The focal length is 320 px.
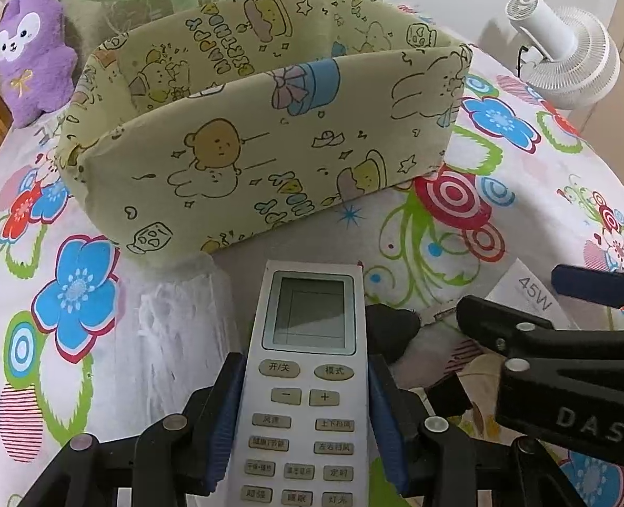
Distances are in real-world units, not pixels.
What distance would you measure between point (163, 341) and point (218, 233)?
0.062 m

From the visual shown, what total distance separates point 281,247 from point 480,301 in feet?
0.357

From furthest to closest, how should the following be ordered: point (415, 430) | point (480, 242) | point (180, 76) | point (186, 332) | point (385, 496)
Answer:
1. point (180, 76)
2. point (480, 242)
3. point (186, 332)
4. point (385, 496)
5. point (415, 430)

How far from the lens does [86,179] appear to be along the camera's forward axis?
3.70 inches

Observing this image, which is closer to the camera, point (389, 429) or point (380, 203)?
point (389, 429)

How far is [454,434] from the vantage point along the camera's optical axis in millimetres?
68

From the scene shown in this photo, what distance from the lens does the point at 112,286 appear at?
17.3 cm

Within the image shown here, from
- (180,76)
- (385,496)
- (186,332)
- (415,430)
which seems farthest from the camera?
(180,76)

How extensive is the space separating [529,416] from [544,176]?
22.6 cm

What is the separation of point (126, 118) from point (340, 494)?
23.7 centimetres

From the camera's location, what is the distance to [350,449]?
0.086 m

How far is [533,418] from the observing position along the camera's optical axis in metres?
0.065

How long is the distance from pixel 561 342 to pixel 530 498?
0.053m

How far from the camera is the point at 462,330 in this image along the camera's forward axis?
0.448ft

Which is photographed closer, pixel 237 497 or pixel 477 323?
pixel 237 497

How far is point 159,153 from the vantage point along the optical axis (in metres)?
0.105

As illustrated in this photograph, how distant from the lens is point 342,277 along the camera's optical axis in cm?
14.1

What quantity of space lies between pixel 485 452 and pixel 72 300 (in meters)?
0.231

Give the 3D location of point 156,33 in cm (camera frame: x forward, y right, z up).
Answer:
(17.4, -10.9, 16.1)

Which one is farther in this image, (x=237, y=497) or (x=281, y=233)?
(x=281, y=233)

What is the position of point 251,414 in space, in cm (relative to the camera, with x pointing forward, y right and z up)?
(9.3, -1.9, -5.1)

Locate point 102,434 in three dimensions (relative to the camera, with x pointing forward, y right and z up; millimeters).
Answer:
(128, -114, -97)

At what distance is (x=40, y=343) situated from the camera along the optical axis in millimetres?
154
